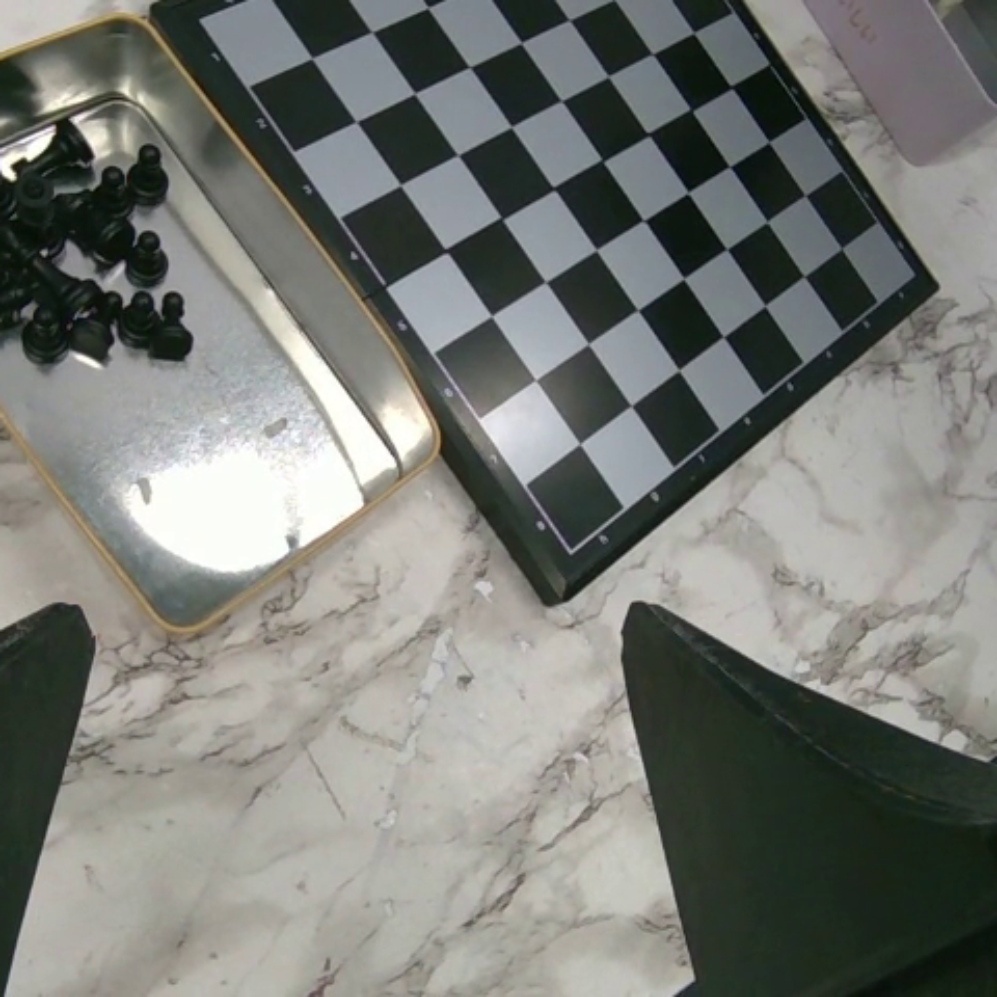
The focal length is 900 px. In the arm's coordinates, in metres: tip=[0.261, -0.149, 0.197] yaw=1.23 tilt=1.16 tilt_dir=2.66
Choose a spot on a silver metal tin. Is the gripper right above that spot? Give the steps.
Silver metal tin: at (214, 457)
Spot straight below the gripper: (214, 693)
Error right in the image ≈ -0.005 m
Error up in the image ≈ 0.085 m
Image right, in the arm's axes = (cos(yaw), sin(yaw)) = (cos(1.23), sin(1.23)) = (0.334, 0.942)
Image up, in the arm's axes = (-sin(yaw), cos(yaw)) = (-0.942, 0.334)
Move = error right × image right + error up × image up = -0.005 × (0.334, 0.942) + 0.085 × (-0.942, 0.334) = (-0.082, 0.024) m
Goal = tip + move = (0.261, -0.149) + (-0.082, 0.024) = (0.179, -0.125) m
Distance to move = √((-0.082)² + 0.024²) = 0.085 m
Lined up (within 0.02 m)? 0.085 ≥ 0.02, so no
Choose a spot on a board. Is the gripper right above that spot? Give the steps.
Board: at (561, 167)
Spot straight below the gripper: (214, 693)
Error right in the image ≈ 0.136 m
Error up in the image ≈ 0.227 m
Image right, in the arm's axes = (cos(yaw), sin(yaw)) = (cos(1.23), sin(1.23)) = (0.334, 0.942)
Image up, in the arm's axes = (-sin(yaw), cos(yaw)) = (-0.942, 0.334)
Move = error right × image right + error up × image up = 0.136 × (0.334, 0.942) + 0.227 × (-0.942, 0.334) = (-0.168, 0.204) m
Goal = tip + move = (0.261, -0.149) + (-0.168, 0.204) = (0.093, 0.055) m
Distance to move = √((-0.168)² + 0.204²) = 0.264 m
Lined up (within 0.02 m)? 0.264 ≥ 0.02, so no
